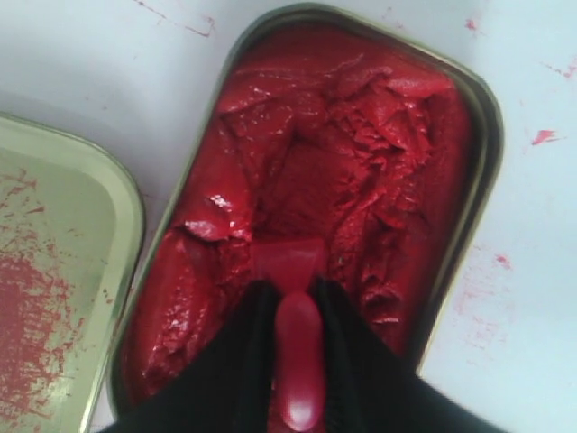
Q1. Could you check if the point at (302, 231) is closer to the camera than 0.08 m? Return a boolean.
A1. false

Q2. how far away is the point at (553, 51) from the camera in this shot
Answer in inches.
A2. about 6.0 in

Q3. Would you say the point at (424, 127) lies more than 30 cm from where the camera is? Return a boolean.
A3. false

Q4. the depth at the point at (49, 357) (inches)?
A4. about 5.6 in

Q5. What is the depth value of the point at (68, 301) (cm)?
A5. about 14.1 cm

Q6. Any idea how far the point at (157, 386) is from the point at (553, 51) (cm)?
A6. about 16.6 cm

